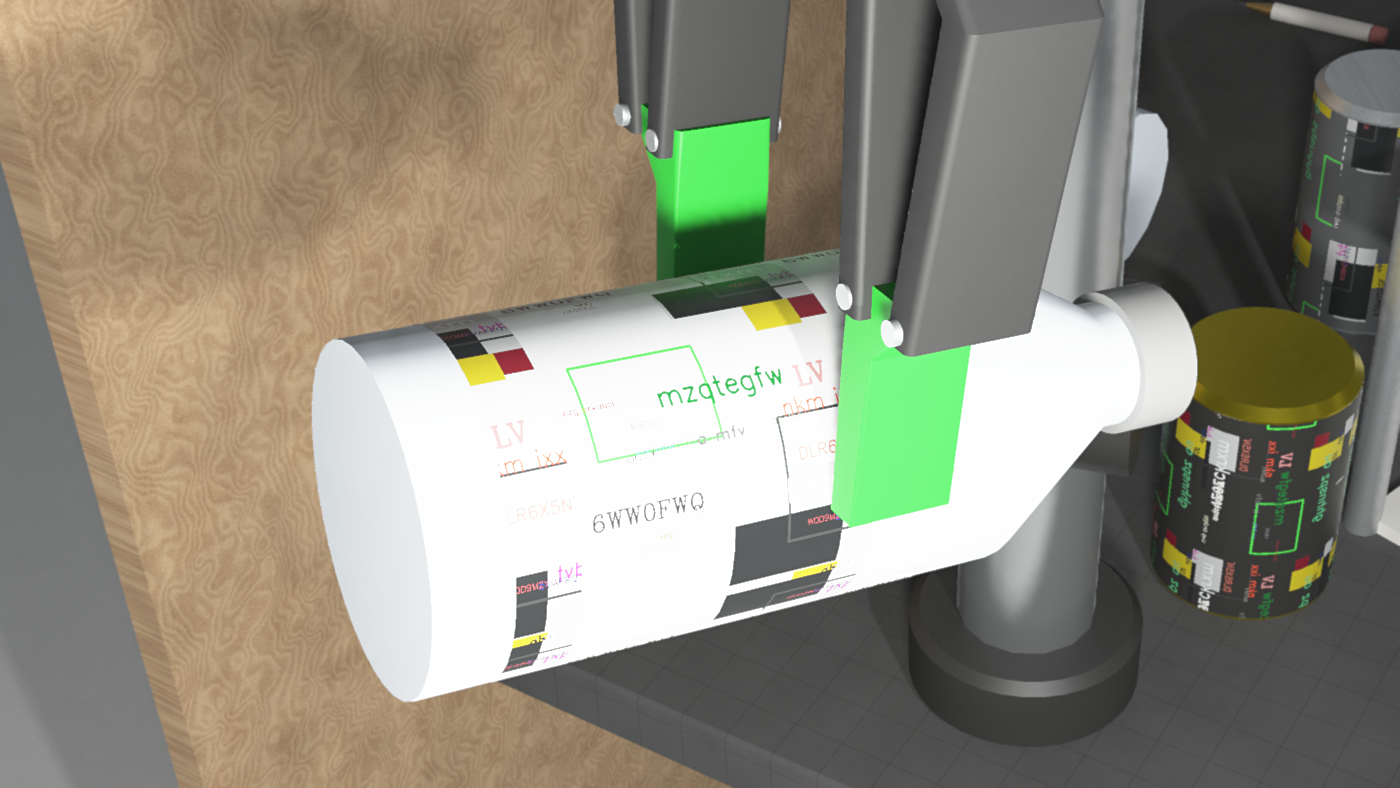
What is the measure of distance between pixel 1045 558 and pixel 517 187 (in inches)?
18.94

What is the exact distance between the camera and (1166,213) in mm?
1130

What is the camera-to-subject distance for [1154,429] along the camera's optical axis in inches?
38.99

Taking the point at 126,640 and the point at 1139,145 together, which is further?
the point at 126,640

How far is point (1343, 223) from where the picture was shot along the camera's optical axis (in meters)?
1.00

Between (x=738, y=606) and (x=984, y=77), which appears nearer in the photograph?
(x=984, y=77)

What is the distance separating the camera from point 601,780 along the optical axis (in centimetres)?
149.7

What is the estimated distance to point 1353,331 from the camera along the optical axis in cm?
103.3

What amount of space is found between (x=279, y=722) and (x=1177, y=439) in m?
0.53

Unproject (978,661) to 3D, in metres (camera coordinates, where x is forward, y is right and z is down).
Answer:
(0.830, 0.106, 0.102)

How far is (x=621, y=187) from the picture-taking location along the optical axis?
1282 mm

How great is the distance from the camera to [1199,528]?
34.15 inches

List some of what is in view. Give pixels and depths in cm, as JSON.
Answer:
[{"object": "bottle", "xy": [674, 461], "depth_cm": 37.9}]

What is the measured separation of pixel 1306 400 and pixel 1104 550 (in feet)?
0.44

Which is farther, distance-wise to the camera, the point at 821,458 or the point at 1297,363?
the point at 1297,363

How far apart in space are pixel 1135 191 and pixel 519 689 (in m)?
0.34

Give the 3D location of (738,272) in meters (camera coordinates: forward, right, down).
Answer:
(0.413, 0.007, -0.023)

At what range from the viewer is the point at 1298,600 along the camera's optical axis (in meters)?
0.88
